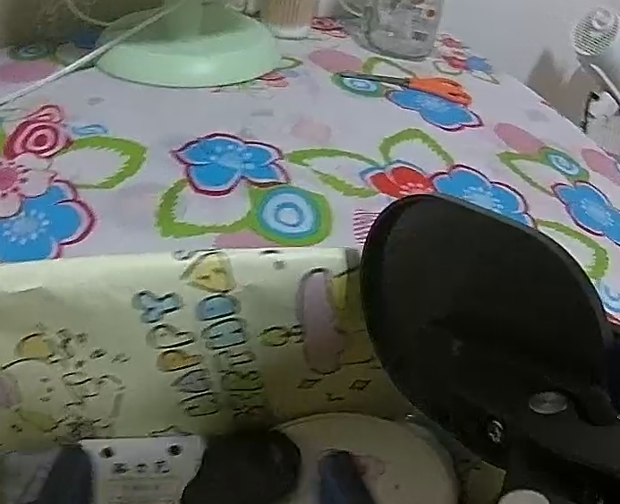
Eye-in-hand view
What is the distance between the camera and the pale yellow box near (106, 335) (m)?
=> Around 0.140m
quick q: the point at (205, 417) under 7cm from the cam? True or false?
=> False
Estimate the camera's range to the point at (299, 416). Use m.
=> Around 0.182m
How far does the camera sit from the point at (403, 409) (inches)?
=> Around 7.6in
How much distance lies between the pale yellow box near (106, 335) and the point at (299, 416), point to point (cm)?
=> Around 7.5cm
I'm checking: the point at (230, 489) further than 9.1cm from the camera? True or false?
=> True
